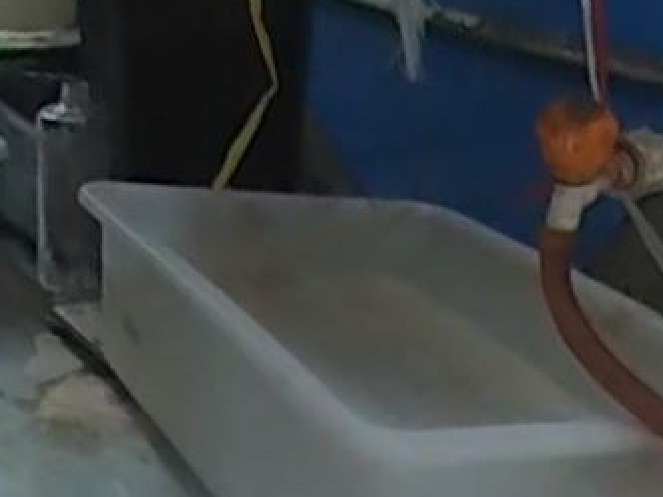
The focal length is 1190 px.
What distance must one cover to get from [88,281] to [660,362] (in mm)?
512

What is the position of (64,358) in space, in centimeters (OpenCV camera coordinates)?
(-23.8, 9.9, 105.0)

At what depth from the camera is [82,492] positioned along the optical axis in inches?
34.85

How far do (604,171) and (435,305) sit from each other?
1.020 feet

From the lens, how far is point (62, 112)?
1.062 meters

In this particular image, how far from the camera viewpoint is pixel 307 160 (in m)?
1.171

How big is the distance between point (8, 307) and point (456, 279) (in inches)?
17.02

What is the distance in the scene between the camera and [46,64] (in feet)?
4.697

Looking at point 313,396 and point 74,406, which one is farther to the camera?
point 74,406

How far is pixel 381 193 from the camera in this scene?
122.5cm

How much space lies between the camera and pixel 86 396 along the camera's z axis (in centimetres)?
101.5

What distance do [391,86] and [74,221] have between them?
0.325 metres

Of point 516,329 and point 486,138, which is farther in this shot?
point 486,138

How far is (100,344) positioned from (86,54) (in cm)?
51.3

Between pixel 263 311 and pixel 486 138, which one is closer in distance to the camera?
pixel 263 311

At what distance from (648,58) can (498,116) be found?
0.637 feet

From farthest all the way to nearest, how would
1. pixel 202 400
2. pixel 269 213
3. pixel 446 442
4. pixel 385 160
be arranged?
pixel 385 160 → pixel 269 213 → pixel 202 400 → pixel 446 442

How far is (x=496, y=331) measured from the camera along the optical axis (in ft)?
3.369

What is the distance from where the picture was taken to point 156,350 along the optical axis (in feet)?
2.890

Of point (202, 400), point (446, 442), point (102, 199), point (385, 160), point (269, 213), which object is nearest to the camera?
point (446, 442)

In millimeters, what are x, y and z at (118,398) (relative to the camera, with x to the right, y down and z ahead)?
(-183, 129, 1014)

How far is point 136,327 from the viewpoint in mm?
924

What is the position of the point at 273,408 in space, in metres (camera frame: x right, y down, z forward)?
(-0.033, 0.092, 0.688)
